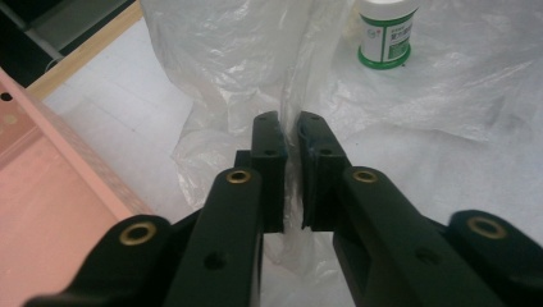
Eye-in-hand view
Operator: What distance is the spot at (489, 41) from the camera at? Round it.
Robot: about 8 inches
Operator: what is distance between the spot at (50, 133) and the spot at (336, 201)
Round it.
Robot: about 6 inches
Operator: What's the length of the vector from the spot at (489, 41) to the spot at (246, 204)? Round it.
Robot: about 9 inches
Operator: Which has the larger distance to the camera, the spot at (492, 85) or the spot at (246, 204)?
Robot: the spot at (492, 85)
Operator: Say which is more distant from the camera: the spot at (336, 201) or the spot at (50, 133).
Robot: the spot at (50, 133)
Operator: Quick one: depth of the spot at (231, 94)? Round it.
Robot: about 7 inches
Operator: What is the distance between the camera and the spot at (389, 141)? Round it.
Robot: about 7 inches
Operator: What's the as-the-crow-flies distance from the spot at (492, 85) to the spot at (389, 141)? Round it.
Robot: about 3 inches
